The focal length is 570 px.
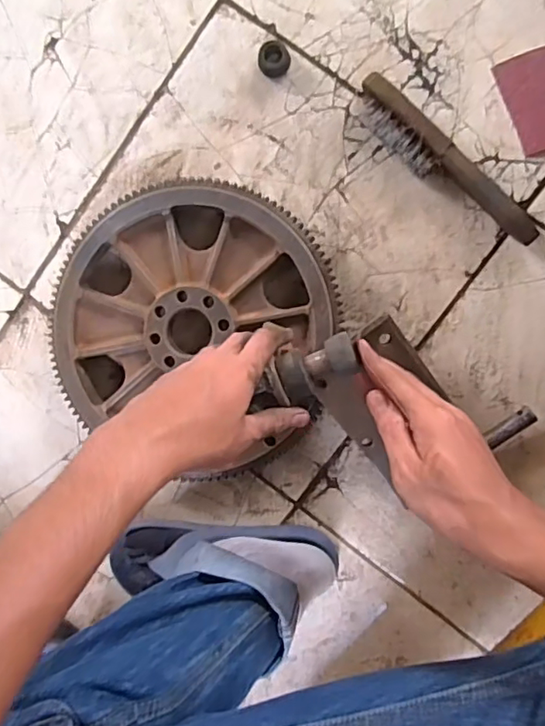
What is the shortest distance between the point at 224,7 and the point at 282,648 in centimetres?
64.9

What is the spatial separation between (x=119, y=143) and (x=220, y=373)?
0.41 metres

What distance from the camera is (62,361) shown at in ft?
2.07

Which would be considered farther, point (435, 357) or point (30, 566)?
point (435, 357)

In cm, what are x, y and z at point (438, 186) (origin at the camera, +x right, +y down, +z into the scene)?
(17.7, -18.8, 61.0)

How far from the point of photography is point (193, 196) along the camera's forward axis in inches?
23.30

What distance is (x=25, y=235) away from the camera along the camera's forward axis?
26.42 inches

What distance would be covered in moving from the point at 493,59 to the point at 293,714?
61.9 centimetres

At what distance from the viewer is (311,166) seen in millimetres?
626

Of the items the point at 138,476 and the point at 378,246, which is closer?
the point at 138,476

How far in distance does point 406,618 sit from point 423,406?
0.38m

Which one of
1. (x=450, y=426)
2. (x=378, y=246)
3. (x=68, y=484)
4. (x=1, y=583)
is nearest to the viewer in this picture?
(x=1, y=583)

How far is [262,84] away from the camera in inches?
24.63

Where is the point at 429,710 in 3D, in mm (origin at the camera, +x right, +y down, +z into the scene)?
(95, 211, 346)

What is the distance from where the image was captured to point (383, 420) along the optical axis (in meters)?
0.38

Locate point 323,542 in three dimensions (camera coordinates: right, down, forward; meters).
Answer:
(0.056, 0.197, 0.629)

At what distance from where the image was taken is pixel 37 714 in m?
0.29

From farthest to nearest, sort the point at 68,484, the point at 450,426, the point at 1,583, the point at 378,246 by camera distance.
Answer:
the point at 378,246 > the point at 450,426 > the point at 68,484 > the point at 1,583

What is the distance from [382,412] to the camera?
1.261ft

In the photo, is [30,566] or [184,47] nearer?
[30,566]

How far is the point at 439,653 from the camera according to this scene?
633 mm

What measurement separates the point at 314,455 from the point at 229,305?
0.19 metres

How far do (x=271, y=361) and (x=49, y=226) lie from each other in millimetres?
404
